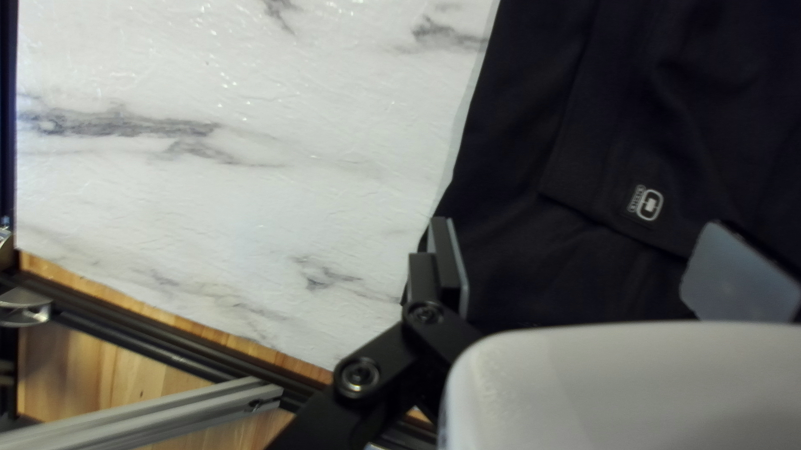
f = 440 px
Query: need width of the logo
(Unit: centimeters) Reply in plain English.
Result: 1.6 centimeters wide.
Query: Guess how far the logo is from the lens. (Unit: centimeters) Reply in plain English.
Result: It's about 23.2 centimeters away.
